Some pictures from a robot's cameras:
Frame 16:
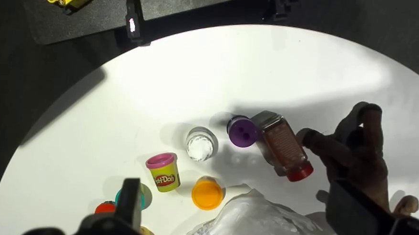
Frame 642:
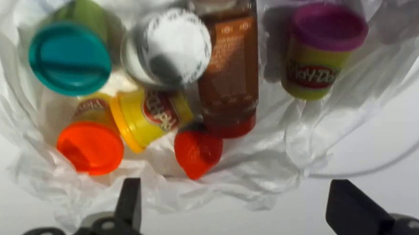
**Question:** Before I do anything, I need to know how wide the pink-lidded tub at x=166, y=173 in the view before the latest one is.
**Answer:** 4.6 centimeters

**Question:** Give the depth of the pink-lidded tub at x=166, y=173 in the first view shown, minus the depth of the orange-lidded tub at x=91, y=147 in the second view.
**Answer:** 31.6 centimeters

